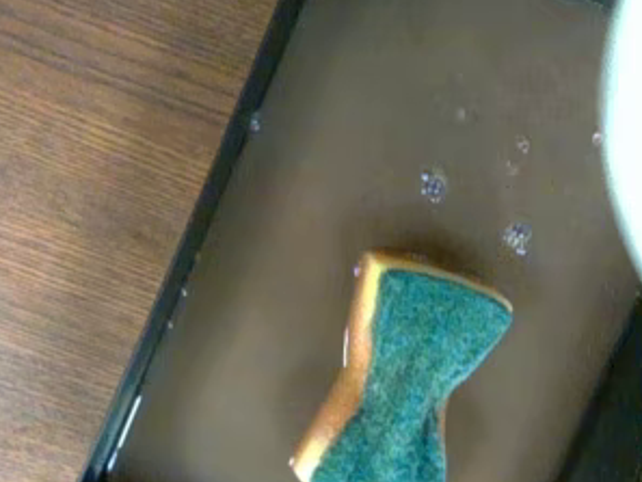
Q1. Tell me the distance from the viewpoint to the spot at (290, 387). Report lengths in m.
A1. 0.276

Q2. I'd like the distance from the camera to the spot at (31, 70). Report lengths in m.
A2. 0.254

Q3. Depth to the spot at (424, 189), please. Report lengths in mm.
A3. 275

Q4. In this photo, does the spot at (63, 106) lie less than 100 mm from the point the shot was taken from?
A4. No

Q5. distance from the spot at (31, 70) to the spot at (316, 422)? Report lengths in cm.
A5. 17.0

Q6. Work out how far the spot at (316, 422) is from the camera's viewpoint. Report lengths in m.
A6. 0.268

